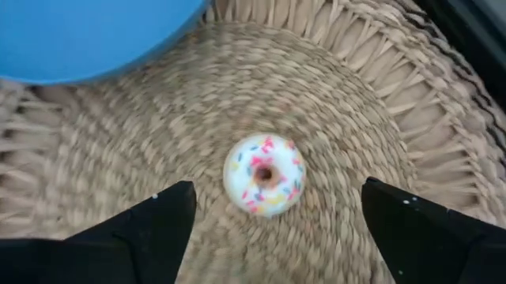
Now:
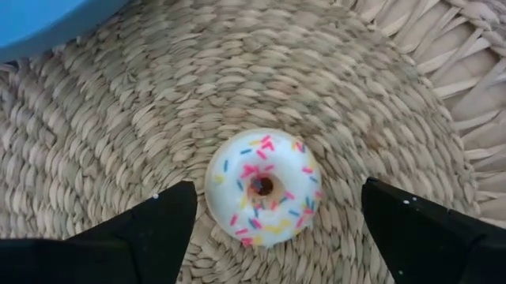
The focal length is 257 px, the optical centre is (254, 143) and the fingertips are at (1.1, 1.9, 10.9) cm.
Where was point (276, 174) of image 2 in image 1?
[274, 164]
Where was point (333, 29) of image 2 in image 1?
[316, 64]
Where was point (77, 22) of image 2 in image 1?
[141, 60]
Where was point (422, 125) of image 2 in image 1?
[378, 134]
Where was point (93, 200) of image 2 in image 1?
[138, 184]
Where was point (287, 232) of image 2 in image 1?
[281, 204]
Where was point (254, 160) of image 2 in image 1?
[259, 154]
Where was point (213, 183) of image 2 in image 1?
[230, 170]
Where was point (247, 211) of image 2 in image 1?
[254, 190]
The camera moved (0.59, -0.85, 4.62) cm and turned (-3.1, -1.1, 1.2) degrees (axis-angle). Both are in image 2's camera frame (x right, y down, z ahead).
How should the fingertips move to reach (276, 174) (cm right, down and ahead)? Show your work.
In image 1: (274, 164)
Lens distortion: small
Without the rotation = (274, 164) rotated by (3.1, 1.1, -1.2) degrees = (279, 150)
Parallax in y = 150 - 174 = -24 px
Pixels from centre = 150 - 143 = 7 px
Depth = (focal length × move down - pixels from centre × move ahead) / parallax = (257 × (-0.85) - 7 × 4.62) / (-24) = (-218.45 - 32.34) / (-24) = -250.79 / (-24) = 10.4 cm
Right of the camera = (x - centre x) × depth / focal length = (276 - 254) × 10.4 / 257 = 0.9 cm
Down from the camera = (y - centre y) × depth / focal length = (174 - 143) × 10.4 / 257 = 1.3 cm
Offset = (right, down, depth) - fingertips = (0.9, 1.3, 10.4) - (1.1, 1.9, 10.9) = (-0.2, -0.6, -0.5) cm
Between the fingers? yes
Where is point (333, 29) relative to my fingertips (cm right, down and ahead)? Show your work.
In image 1: (316, 64)
Lens distortion: small
Without the rotation = (316, 64) rotated by (3.1, 1.1, -1.2) degrees = (321, 47)
Parallax in y = 47 - 29 = 18 px
Pixels from centre = 47 - 143 = -96 px
Depth = (focal length × move down - pixels from centre × move ahead) / parallax = (257 × (-0.85) - (-96) × 4.62) / 18 = (-218.45 - (-443.52)) / 18 = 225.07 / 18 = 12.5 cm
Right of the camera = (x - centre x) × depth / focal length = (333 - 254) × 12.5 / 257 = 3.8 cm
Down from the camera = (y - centre y) × depth / focal length = (29 - 143) × 12.5 / 257 = -5.5 cm
Offset = (right, down, depth) - fingertips = (3.8, -5.5, 12.5) - (1.1, 1.9, 10.9) = (2.7, -7.4, 1.6) cm
Between the fingers? no
